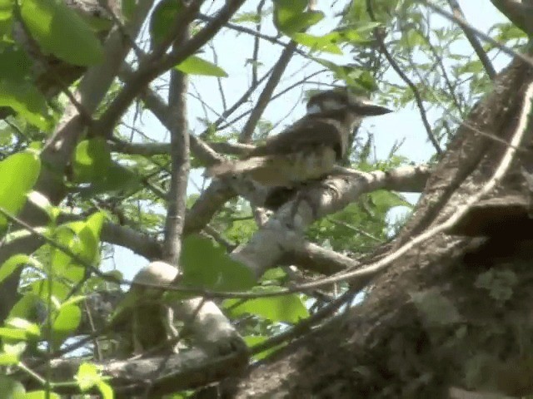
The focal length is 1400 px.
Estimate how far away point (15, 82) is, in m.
0.782
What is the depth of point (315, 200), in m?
1.046
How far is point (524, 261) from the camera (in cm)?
74.9
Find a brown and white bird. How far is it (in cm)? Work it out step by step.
Position in the image: (306, 141)
Opposite edges: (209, 174), (372, 103)
Apparent size = √((372 − 209)² + (174 − 103)²) = 178 px
True size ≈ 17.5 cm
Distance from the camera = focal length × true size ÷ apparent size = 1400 × 17.5 ÷ 178 = 137.6 cm
